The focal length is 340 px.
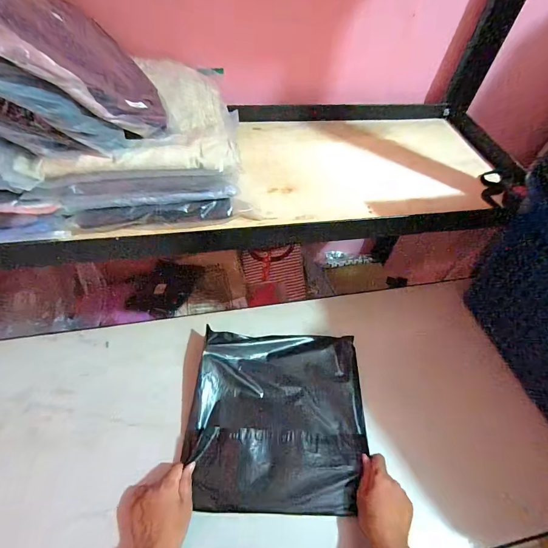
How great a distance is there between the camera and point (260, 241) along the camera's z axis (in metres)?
1.119

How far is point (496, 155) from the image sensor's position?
2.617 feet

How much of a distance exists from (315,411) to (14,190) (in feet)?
1.860

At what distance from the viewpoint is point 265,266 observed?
3.662ft

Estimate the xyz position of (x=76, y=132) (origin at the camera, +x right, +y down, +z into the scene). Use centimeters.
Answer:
(-26.4, -19.0, 45.1)

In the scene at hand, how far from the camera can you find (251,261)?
1.121 m

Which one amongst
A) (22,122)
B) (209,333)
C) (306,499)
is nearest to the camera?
(22,122)

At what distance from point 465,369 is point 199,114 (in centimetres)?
72.5

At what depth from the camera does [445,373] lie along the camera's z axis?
0.738 metres

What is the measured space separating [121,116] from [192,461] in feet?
1.677

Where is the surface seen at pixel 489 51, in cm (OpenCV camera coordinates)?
(47.2, -48.6, 73.7)

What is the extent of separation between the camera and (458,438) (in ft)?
2.300

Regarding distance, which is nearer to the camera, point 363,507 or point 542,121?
point 363,507

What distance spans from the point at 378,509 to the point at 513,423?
1.184 feet

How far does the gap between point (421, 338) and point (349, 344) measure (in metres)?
0.254

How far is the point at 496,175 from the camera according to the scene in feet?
2.376

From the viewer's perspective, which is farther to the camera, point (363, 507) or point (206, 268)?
point (206, 268)

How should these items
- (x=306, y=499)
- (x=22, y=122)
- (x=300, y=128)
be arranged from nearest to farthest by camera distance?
(x=22, y=122)
(x=306, y=499)
(x=300, y=128)

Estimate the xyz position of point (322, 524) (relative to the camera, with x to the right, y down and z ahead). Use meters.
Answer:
(0.086, 0.439, 0.592)

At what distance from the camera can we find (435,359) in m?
0.758

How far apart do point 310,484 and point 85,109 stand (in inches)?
24.06

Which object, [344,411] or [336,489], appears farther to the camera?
[344,411]

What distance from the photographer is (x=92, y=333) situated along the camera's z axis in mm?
617
